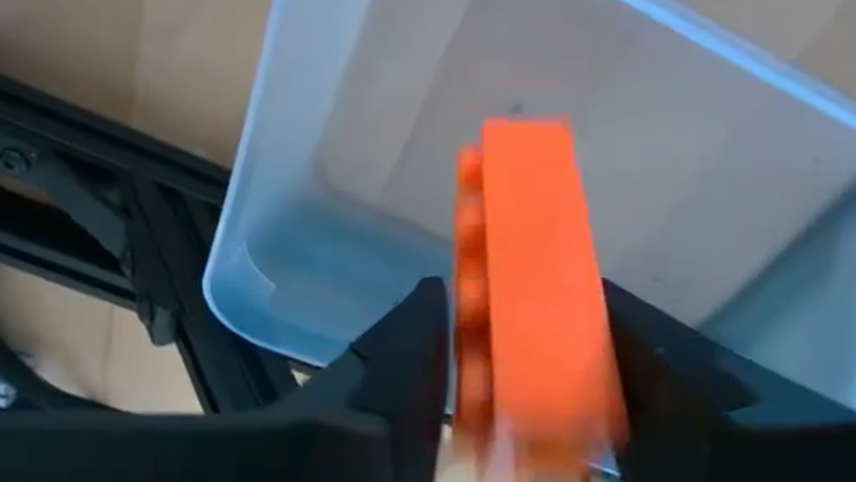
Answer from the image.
Operator question: how far should I jog the arm left/right and up/down to center on the red-orange block at (x=536, y=264)? Use a full sentence.
Answer:
Centering the claw on the red-orange block at (x=536, y=264) means moving it 3 mm to the right and 17 mm up.
